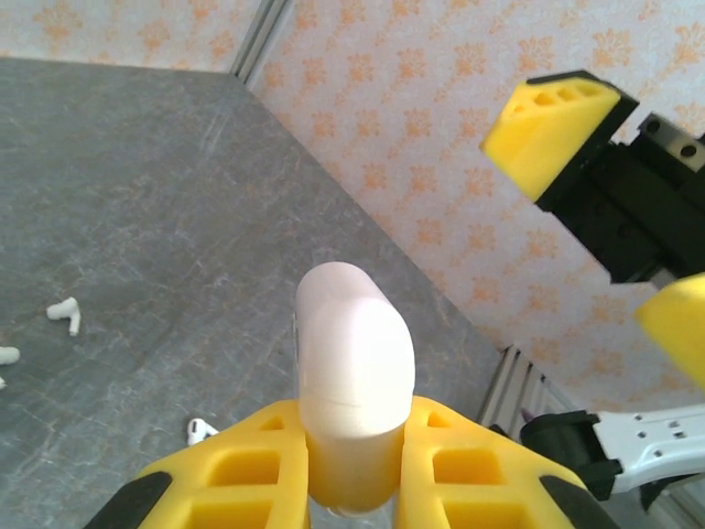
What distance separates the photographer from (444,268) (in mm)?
782

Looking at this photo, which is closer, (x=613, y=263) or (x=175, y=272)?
(x=613, y=263)

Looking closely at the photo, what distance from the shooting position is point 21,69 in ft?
1.661

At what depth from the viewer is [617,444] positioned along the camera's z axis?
15.79 inches

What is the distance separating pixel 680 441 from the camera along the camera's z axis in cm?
39.1

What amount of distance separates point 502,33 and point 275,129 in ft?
1.287

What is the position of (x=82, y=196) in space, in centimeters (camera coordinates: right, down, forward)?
(-27.2, -7.0, 44.1)

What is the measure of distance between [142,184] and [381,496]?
505 millimetres

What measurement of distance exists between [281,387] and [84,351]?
0.178 m

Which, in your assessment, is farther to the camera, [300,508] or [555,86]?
[555,86]

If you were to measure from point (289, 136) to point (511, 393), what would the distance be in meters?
0.570

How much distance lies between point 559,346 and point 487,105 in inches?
16.23

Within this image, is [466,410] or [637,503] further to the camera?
[637,503]

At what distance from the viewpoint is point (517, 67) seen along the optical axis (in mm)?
630

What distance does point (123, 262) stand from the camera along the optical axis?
0.421m

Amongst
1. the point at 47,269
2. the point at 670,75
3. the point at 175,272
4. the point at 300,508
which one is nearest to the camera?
the point at 300,508

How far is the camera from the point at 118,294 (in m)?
0.396

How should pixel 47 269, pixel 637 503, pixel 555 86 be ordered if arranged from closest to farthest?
pixel 555 86 → pixel 47 269 → pixel 637 503

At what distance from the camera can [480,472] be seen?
2.77 inches

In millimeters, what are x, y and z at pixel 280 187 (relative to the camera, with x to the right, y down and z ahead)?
(-102, -118, 660)

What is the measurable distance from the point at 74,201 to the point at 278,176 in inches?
11.92

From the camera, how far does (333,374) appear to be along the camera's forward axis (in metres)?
0.072

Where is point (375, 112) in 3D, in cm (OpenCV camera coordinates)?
(4.9, -26.7, 75.7)
